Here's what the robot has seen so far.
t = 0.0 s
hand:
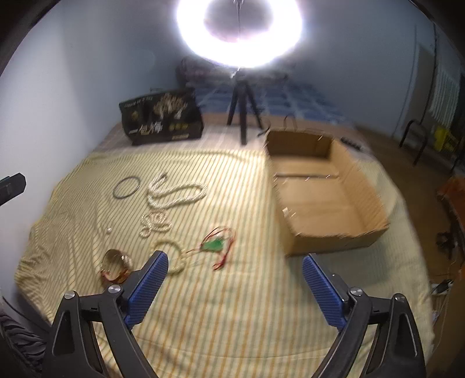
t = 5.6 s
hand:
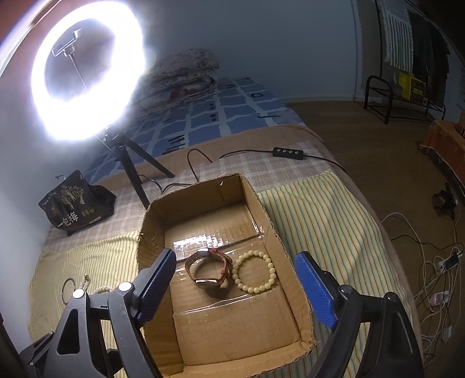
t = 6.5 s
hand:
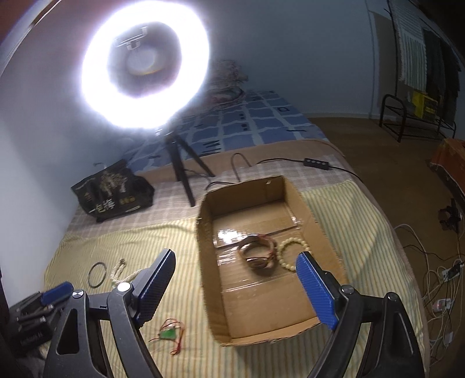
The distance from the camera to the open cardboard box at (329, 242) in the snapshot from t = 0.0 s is 194 millimeters.
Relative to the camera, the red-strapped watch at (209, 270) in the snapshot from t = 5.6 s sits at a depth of 241 millimeters.
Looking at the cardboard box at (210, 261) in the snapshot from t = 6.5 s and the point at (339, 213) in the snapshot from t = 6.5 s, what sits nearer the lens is the cardboard box at (210, 261) in the snapshot from t = 6.5 s.
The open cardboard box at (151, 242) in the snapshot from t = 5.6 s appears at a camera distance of 251 millimeters.
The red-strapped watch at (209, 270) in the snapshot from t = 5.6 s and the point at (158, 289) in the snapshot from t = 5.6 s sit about 168 millimeters from each other.
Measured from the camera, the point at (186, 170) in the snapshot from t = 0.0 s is 370 millimeters away.
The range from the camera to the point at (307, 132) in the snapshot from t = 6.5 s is 606 millimeters.
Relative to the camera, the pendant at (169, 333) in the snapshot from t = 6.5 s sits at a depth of 213 millimeters.
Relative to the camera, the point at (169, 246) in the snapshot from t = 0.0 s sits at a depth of 252 millimeters.
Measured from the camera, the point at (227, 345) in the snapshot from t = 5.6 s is 166 millimeters away.
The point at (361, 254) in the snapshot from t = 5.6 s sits 204 millimeters from the camera.
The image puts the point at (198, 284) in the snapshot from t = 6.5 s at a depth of 273 millimeters.
